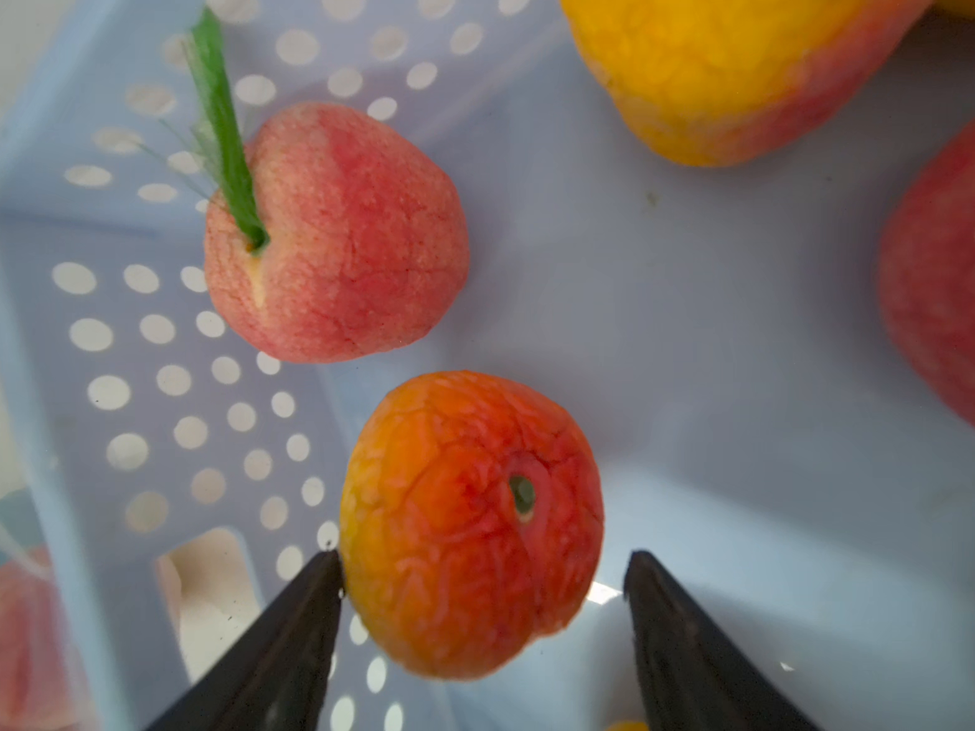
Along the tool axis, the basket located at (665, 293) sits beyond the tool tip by 1.5 in.
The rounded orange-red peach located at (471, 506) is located 1.2 in from the end effector's fingertips.
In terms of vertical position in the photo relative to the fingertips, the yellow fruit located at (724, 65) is further up.
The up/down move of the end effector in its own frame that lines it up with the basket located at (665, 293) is 2.0 in up.
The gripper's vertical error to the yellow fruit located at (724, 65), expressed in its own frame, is 3.7 in up.
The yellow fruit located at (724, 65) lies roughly 3.9 in from the fingertips.
